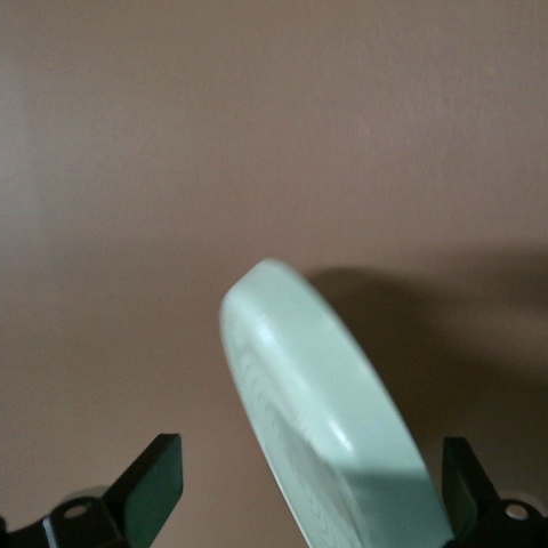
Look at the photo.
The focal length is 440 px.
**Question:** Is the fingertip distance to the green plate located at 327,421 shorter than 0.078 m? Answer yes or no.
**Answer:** Yes.

